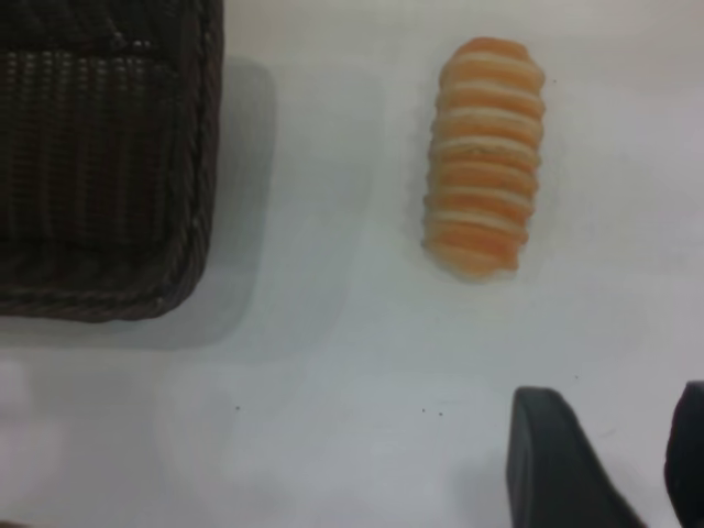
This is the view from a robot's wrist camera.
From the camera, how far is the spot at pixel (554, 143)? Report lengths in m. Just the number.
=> 0.415
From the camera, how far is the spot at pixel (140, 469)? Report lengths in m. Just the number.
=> 0.382
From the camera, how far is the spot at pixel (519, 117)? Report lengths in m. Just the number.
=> 0.379
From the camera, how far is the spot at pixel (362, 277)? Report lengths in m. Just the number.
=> 0.402
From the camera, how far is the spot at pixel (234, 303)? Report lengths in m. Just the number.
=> 0.405
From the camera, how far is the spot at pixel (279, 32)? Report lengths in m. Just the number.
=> 0.459
